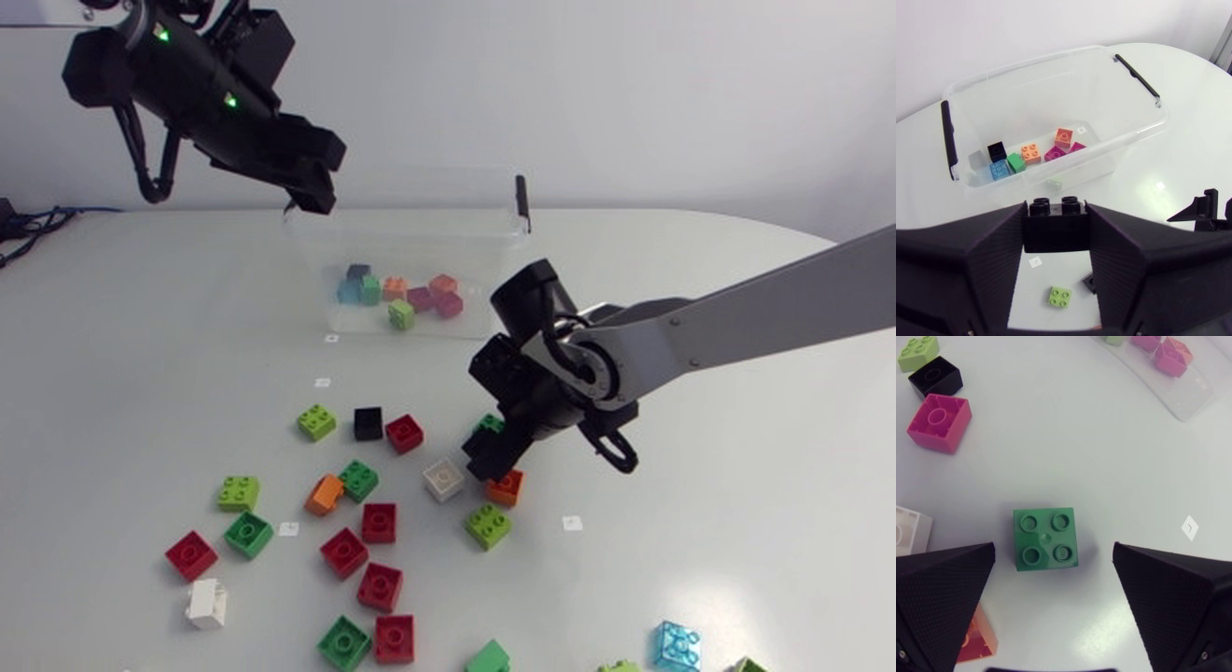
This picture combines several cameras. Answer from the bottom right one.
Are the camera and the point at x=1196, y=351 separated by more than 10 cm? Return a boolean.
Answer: True
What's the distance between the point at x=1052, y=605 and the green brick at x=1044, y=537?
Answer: 4.5 cm
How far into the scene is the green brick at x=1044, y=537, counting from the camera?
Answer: 10.5 cm
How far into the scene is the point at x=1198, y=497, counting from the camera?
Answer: 15.7 cm
